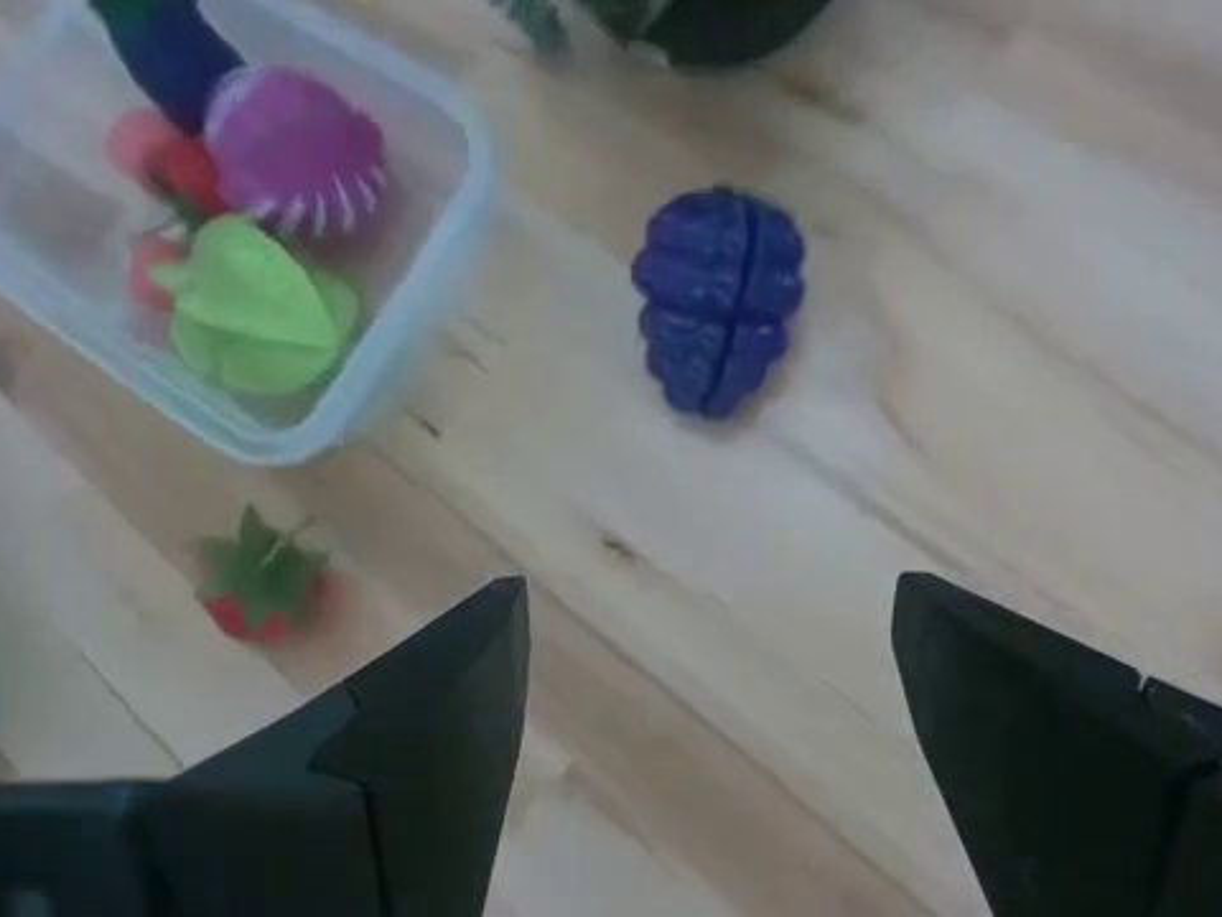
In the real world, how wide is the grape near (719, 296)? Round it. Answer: 0.04 meters
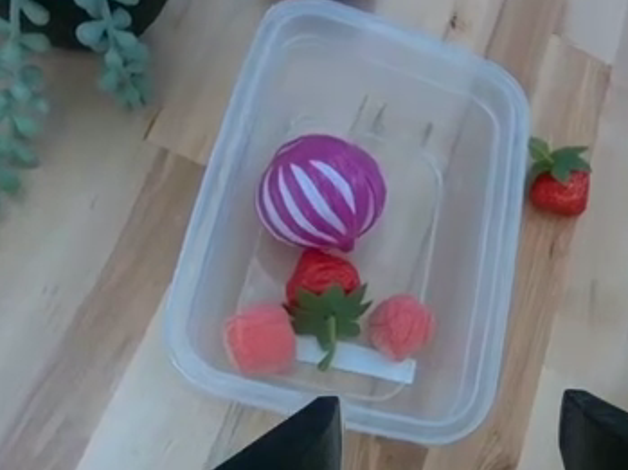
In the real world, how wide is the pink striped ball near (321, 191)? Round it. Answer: 0.05 meters
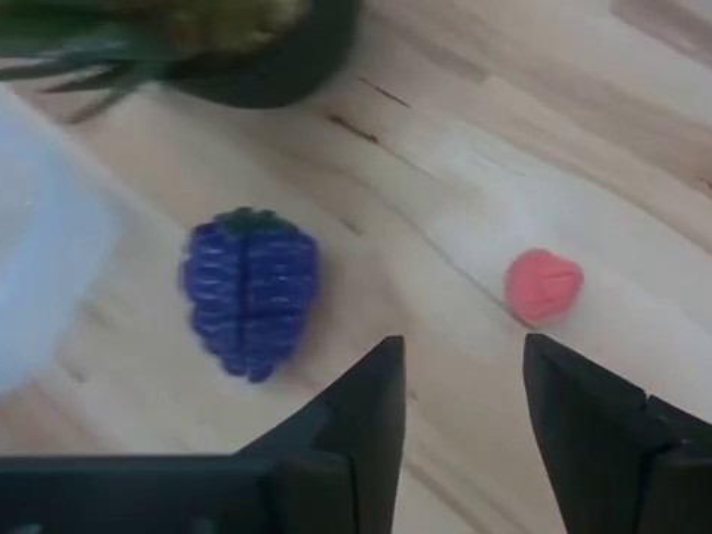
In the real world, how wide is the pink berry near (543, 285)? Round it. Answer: 0.03 meters
